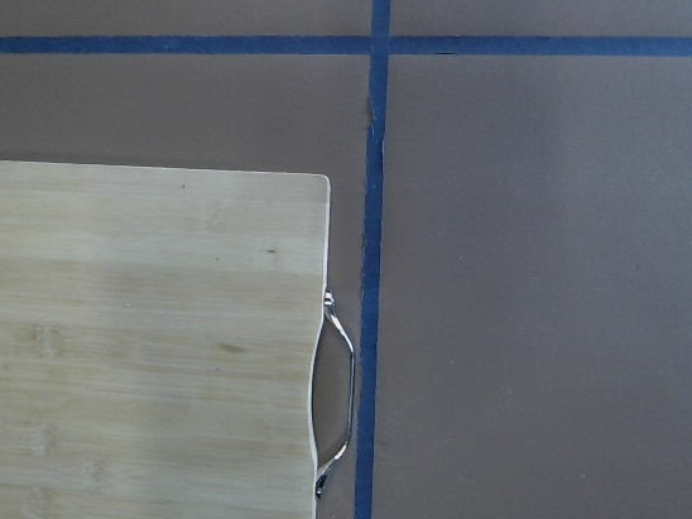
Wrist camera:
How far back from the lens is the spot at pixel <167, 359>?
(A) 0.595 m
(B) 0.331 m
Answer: B
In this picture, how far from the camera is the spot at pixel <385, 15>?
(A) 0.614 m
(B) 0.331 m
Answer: B
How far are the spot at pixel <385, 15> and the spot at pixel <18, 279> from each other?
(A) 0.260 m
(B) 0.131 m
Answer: A
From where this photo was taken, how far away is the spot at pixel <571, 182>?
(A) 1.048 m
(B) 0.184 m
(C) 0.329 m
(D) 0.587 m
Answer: C
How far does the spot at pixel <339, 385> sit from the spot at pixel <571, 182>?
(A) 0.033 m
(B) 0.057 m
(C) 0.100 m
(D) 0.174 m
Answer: D
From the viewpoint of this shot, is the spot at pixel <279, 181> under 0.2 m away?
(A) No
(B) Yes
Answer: A
